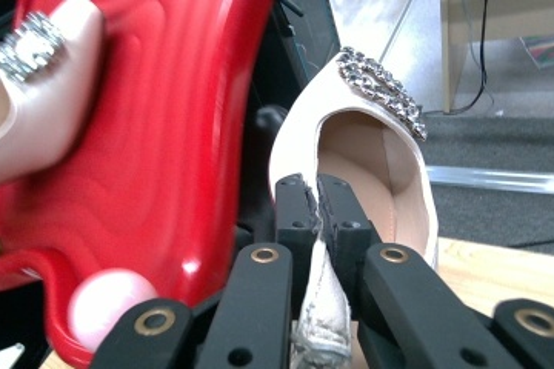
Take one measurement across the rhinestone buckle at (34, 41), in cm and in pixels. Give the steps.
True span ≈ 4.1 cm
Opposite edges: (4, 71), (53, 25)
Span in pixels = √((53 − 4)² + (71 − 25)²) = 67 px
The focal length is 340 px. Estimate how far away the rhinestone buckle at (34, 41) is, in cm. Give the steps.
Depth = focal length × true span ÷ span in pixels = 340 × 4.1 ÷ 67 = 20.8 cm
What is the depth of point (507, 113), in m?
1.411
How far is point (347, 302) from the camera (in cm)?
8.1
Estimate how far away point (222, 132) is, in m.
0.163
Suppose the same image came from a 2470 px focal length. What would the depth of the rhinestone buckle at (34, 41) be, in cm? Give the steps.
Depth = focal length × true span ÷ span in pixels = 2470 × 4.1 ÷ 67 = 151.1 cm
